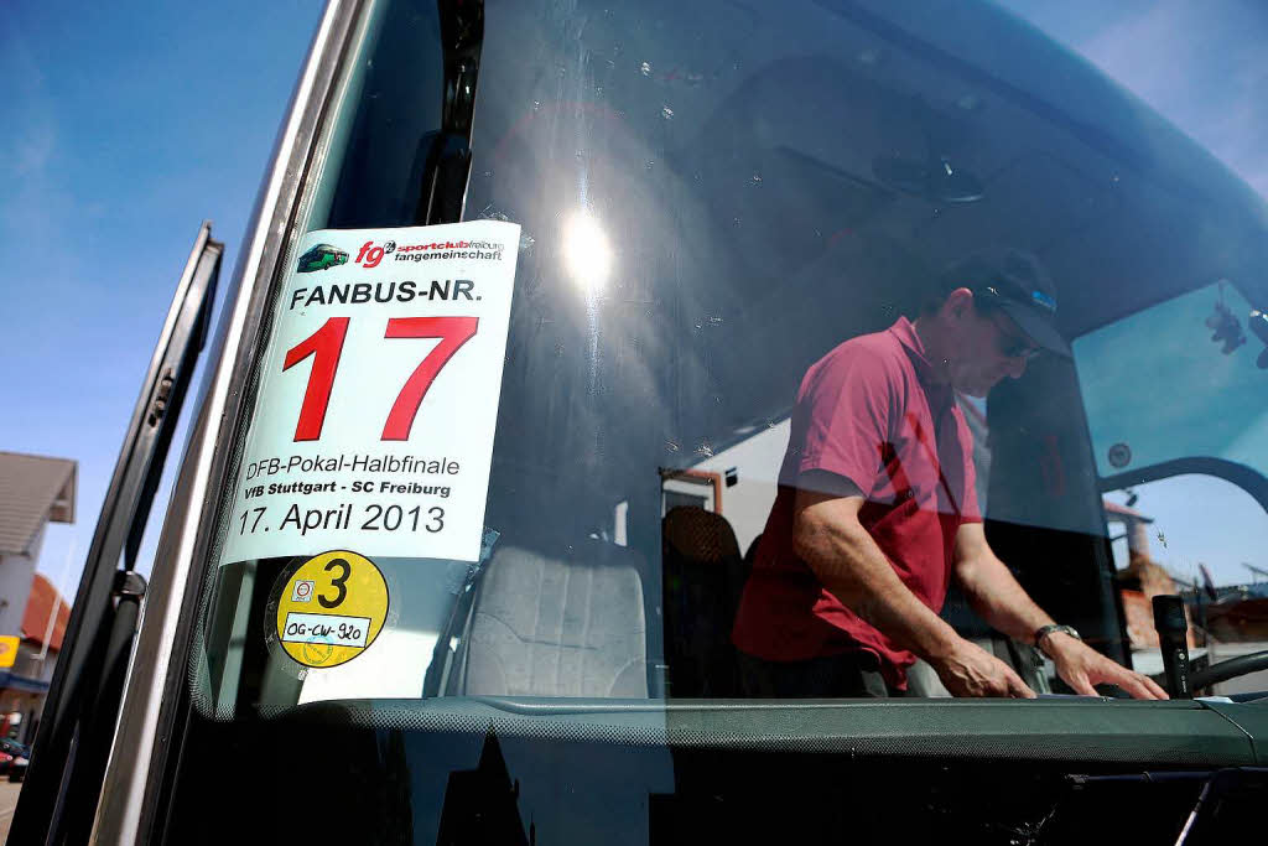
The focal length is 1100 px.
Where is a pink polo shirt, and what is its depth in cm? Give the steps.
Position in the image: (898, 482)
Opposite edges: (809, 657), (913, 327)
Size in pixels = √((913 - 809)² + (657 - 327)²) = 346 px
Real size ≈ 56.5 cm
Depth = focal length · real size / size in pixels = 1100 · 56.5 / 346 = 179.6 cm
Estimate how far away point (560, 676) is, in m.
1.329
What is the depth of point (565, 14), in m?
1.645
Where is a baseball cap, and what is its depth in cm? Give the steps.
Position in the image: (1012, 292)
Opposite edges: (965, 257), (1069, 346)
Size in pixels = √((1069 - 965)² + (346 - 257)²) = 137 px
Real size ≈ 27.4 cm
Depth = focal length · real size / size in pixels = 1100 · 27.4 / 137 = 220.0 cm
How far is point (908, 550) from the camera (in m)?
1.800
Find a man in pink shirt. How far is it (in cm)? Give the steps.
Position in the image: (904, 508)
Opposite edges: (858, 694), (965, 260)
Size in pixels = √((965 - 858)² + (694 - 260)²) = 447 px
Real size ≈ 72.6 cm
Depth = focal length · real size / size in pixels = 1100 · 72.6 / 447 = 178.7 cm
